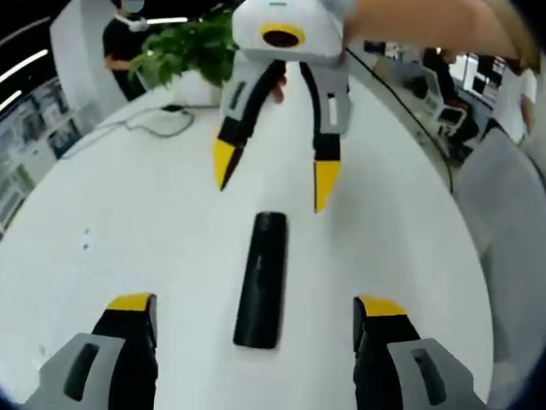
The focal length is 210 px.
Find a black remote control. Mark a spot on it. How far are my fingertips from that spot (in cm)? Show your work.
Where the fingertips would meet: at (252, 273), depth ~ 12.4 cm
Black remote control: at (261, 280), depth ~ 18.6 cm
Forward = object depth - fingertip depth = 18.6 - 12.4 = 6.2 cm
Right of the fingertips ~ 0.7 cm
Down from the fingertips ~ 3.3 cm
Straight-line distance = sqrt(forward**2 + right**2 + down**2) = sqrt(6.2**2 + 0.7**2 + 3.3**2) = 7.1 cm
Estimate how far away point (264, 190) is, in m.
0.295
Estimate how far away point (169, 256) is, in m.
0.228
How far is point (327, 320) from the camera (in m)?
0.161
